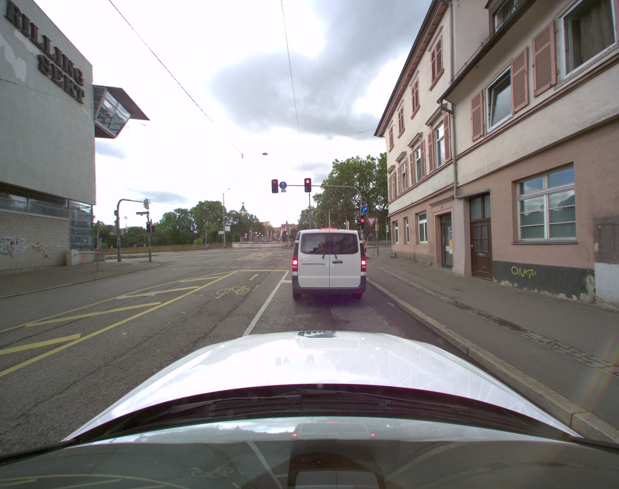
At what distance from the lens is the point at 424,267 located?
456 inches

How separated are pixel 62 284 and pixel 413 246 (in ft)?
57.4

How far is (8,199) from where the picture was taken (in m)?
12.9

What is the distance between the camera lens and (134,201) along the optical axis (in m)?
23.9

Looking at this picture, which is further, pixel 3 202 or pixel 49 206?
pixel 49 206

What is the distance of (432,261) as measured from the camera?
11.7 metres

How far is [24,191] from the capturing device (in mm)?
13677

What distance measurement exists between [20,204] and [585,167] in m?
24.7

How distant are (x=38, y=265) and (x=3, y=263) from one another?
2.04m

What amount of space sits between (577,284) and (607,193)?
77.5 inches

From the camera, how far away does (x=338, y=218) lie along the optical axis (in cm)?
5015

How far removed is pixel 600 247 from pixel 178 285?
37.5 ft

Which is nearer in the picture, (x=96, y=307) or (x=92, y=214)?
(x=96, y=307)

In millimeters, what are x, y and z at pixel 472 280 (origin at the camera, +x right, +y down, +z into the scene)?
(5543, 1286, 8118)

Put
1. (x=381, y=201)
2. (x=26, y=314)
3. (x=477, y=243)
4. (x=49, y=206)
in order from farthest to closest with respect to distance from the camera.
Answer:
(x=381, y=201), (x=49, y=206), (x=477, y=243), (x=26, y=314)

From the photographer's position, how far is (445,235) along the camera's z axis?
11.3m

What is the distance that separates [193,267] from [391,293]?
11.9m

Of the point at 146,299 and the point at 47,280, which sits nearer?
the point at 146,299

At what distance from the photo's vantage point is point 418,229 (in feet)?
45.7

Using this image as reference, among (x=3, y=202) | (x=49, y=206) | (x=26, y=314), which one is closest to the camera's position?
(x=26, y=314)

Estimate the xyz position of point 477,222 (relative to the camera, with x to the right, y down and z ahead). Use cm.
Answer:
(612, -75, 866)

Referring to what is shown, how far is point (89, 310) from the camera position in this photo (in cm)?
537

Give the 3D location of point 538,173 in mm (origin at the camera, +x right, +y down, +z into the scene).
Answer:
(5890, -1808, 6078)
